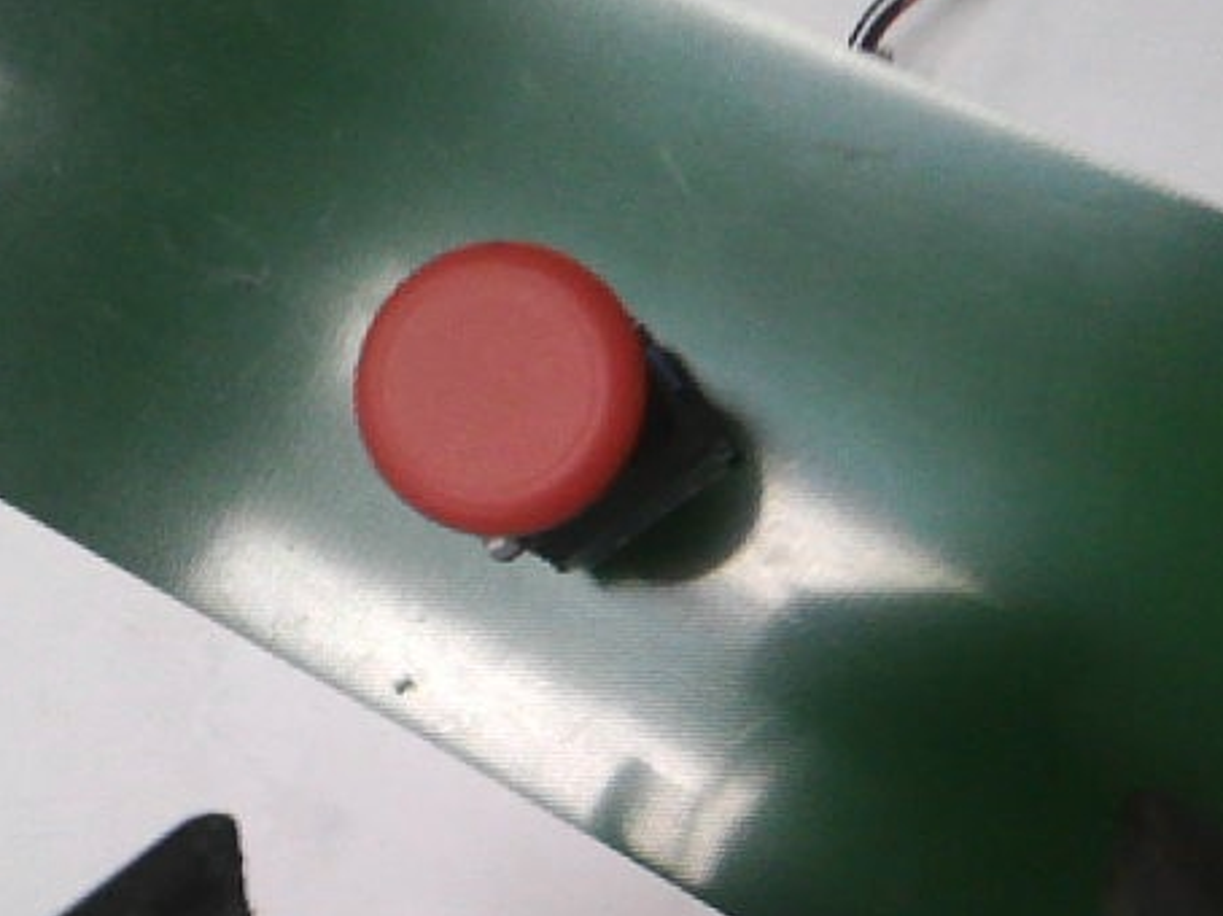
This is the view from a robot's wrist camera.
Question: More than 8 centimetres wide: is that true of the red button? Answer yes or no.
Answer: no

